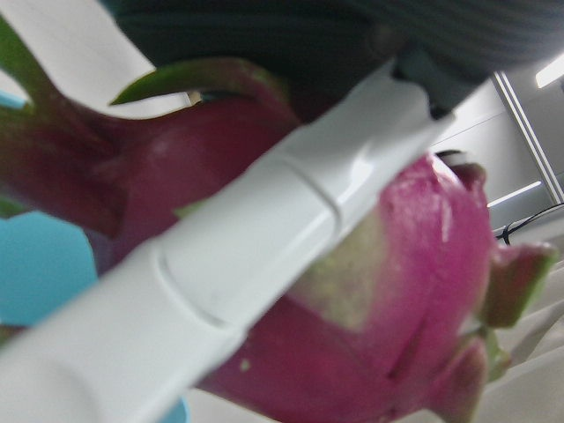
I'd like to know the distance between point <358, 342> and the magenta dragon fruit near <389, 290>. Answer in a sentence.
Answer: Point <358, 342> and the magenta dragon fruit near <389, 290> are 14 mm apart.
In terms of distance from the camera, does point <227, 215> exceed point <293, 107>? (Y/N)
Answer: N
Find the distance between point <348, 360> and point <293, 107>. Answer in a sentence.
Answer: distance from point <348, 360> to point <293, 107> is roughly 60 mm
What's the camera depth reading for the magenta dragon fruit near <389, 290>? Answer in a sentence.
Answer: The z-distance from the camera to the magenta dragon fruit near <389, 290> is 92 mm.
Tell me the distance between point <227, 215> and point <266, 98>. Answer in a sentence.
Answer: The estimated distance from point <266, 98> to point <227, 215> is 39 mm.
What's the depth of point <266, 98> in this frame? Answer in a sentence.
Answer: Point <266, 98> is at a depth of 95 mm.
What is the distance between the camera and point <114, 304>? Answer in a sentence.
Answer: Point <114, 304> lies at roughly 60 mm from the camera.
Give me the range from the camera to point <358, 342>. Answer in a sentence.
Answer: Point <358, 342> has a depth from the camera of 93 mm.
